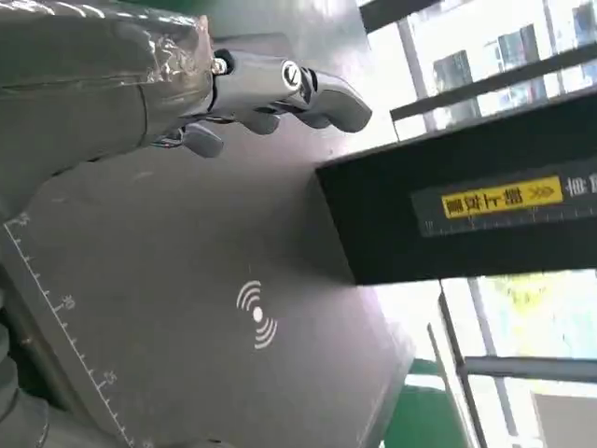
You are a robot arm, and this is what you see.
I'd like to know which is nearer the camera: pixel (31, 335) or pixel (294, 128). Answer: pixel (31, 335)
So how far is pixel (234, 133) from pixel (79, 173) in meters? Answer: ~0.123 metres
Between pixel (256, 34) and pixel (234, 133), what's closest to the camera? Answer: pixel (234, 133)
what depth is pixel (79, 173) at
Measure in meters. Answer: ~0.177 metres
